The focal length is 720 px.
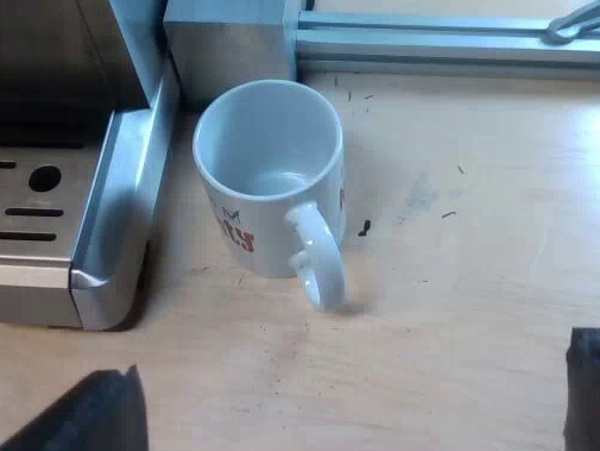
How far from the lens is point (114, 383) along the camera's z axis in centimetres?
9.8

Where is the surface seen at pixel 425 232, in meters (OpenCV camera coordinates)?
(0.082, 0.005, 0.467)

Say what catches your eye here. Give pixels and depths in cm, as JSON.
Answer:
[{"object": "slotted rail", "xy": [456, 42], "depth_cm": 50.5}, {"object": "white mug", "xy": [272, 179], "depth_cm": 47.4}]

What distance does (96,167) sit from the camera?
0.439 m

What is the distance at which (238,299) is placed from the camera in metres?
0.453

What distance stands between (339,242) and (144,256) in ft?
0.412

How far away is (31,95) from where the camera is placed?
466 mm

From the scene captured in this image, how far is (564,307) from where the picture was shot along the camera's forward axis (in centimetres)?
43.4

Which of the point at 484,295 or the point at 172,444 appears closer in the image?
the point at 172,444

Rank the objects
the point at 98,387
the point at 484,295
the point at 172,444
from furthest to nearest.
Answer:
the point at 484,295
the point at 172,444
the point at 98,387

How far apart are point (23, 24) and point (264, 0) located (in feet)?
0.470

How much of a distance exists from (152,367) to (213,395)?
41 millimetres

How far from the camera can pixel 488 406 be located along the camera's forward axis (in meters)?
0.408

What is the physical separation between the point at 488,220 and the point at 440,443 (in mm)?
149

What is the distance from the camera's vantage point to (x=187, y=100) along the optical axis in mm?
523

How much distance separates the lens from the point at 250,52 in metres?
0.478

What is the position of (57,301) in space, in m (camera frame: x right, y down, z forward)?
(-0.135, 0.043, 0.415)
